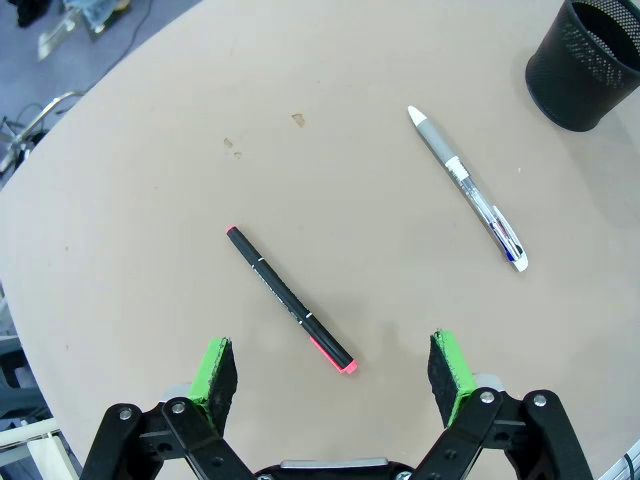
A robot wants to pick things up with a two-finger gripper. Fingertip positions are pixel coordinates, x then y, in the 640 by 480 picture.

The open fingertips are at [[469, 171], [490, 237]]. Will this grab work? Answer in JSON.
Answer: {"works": false, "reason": "slips"}

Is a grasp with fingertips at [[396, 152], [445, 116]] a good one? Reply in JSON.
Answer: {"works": false, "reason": "off_balance"}

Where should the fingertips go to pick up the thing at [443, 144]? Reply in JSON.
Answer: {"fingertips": [[449, 200], [484, 176]]}

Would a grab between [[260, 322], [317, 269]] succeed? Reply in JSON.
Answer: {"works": true}

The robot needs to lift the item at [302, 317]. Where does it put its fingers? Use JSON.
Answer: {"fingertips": [[273, 314], [308, 284]]}

